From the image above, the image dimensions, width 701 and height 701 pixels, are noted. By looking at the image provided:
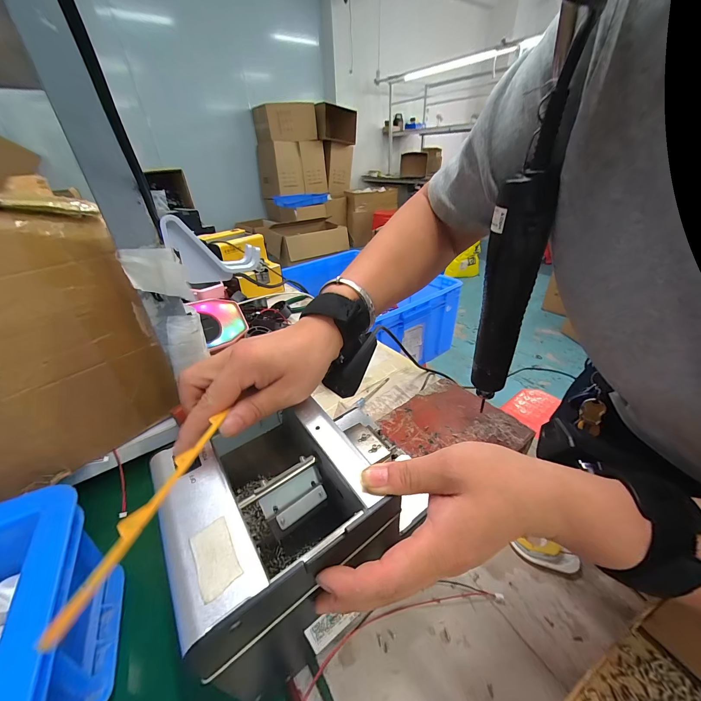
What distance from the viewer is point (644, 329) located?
20.6 cm

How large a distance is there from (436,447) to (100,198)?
36.7cm

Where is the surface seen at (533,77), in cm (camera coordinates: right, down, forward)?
(11.9, -17.7, 19.4)

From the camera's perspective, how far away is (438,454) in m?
0.169

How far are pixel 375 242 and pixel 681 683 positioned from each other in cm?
39.2

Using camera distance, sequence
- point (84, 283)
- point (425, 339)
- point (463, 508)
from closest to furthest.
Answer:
point (463, 508) < point (84, 283) < point (425, 339)

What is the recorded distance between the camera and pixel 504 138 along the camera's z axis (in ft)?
0.722

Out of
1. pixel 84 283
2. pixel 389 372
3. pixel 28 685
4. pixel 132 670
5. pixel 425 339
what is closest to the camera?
pixel 28 685

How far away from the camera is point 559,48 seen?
0.562ft

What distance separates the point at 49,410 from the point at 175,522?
0.747ft

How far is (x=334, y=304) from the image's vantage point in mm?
245

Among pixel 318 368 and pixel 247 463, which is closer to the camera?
pixel 318 368

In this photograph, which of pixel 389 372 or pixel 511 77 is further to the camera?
pixel 389 372

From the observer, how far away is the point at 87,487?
0.343 metres

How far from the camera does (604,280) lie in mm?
218

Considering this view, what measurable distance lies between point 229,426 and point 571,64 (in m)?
0.290

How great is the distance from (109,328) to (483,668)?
43.1 cm

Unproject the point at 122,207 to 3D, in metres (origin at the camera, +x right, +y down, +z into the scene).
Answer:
(-0.170, -0.106, 0.222)

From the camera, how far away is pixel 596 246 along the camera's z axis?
20.9 centimetres

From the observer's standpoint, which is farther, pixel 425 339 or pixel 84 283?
pixel 425 339

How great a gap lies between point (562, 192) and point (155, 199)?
5.655 ft

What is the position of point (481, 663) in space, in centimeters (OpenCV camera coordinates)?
(9.6, 22.8, 21.9)

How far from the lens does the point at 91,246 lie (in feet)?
0.897
